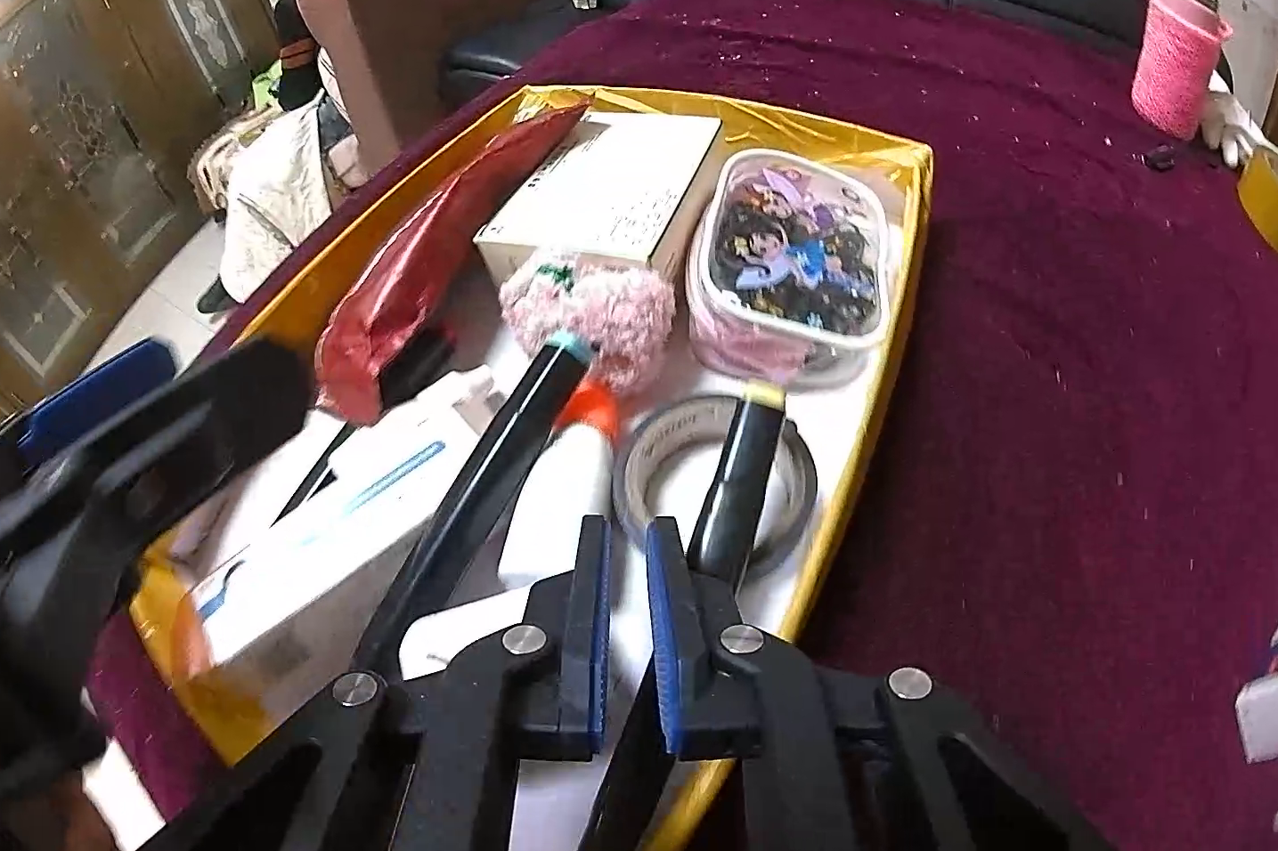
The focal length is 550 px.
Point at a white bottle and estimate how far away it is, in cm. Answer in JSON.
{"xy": [571, 480], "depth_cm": 14.9}
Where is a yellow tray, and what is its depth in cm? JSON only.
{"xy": [234, 725], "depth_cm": 10.9}
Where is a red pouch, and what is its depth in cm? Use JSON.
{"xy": [412, 271], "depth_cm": 18.3}
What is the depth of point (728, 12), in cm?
43.7
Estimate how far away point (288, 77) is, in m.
1.141
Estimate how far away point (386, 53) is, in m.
1.016
